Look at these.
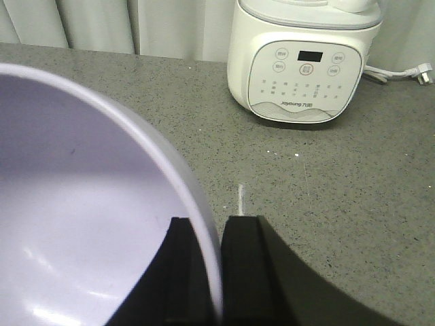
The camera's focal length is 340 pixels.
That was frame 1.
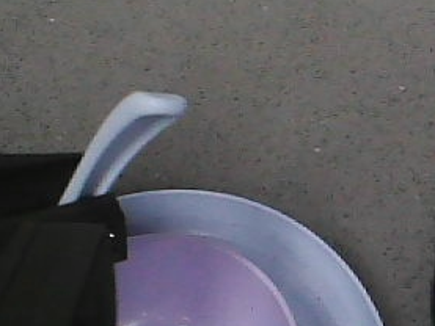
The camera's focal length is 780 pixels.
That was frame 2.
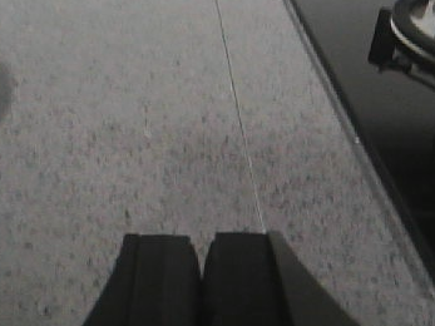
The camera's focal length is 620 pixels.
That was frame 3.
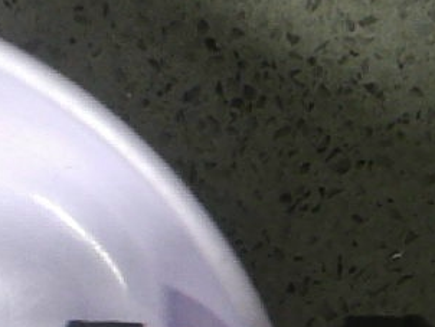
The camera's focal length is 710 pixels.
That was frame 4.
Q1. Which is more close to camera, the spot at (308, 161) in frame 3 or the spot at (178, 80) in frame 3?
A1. the spot at (308, 161) in frame 3

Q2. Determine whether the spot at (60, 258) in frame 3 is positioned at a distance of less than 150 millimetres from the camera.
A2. no

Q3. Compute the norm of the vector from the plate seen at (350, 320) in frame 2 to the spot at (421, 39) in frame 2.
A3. approx. 252 millimetres

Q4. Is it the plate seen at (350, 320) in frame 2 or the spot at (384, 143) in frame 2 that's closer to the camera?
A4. the plate seen at (350, 320) in frame 2

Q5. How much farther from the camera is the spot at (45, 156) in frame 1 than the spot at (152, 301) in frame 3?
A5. 51 millimetres

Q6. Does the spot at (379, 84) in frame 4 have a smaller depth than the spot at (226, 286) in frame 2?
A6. yes

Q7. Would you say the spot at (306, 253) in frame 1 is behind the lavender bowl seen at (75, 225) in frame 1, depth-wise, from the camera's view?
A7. yes

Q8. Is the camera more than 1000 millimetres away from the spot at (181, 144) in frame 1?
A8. no

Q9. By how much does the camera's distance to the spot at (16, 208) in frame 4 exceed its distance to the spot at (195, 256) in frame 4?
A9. approx. 29 millimetres

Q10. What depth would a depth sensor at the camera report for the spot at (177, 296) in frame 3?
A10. approx. 91 millimetres

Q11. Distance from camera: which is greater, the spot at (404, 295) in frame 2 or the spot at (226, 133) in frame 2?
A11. the spot at (226, 133) in frame 2

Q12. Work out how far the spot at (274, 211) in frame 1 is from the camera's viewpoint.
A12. approx. 428 millimetres

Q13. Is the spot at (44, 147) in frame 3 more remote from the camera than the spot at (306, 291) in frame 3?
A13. yes

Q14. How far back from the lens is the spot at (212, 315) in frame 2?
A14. approx. 398 millimetres

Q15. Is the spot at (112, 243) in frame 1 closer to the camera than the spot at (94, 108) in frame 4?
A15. no

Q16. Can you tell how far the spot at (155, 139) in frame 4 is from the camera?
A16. approx. 138 millimetres

